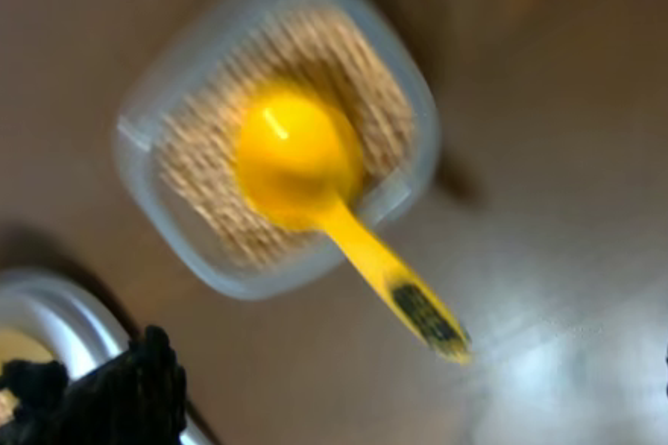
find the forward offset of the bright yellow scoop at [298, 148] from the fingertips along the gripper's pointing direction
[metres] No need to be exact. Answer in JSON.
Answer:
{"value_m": 0.16}
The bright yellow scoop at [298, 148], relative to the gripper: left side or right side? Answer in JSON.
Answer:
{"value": "left"}
